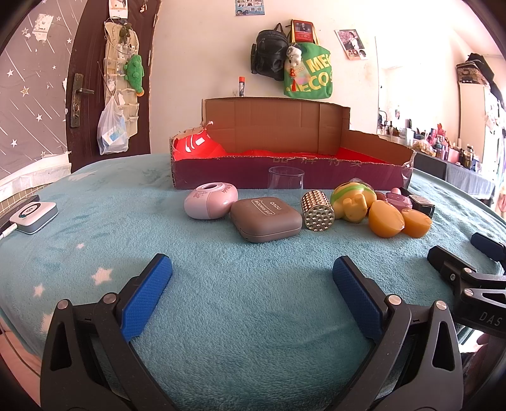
Someone wants to drag the cardboard box @ column 273, row 124 to the yellow-green toy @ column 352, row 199. Do they drag it right or left in the picture?
right
Compared to the cardboard box @ column 273, row 124, is the pink round case @ column 209, row 201 down or up on screen?
down
From the camera's view, to reach the pink round case @ column 209, row 201, which way must the gold studded cylinder travel horizontally?
left
Take the cardboard box @ column 273, row 124 as the reference point: in the frame, is the gold studded cylinder up or down from it?
down
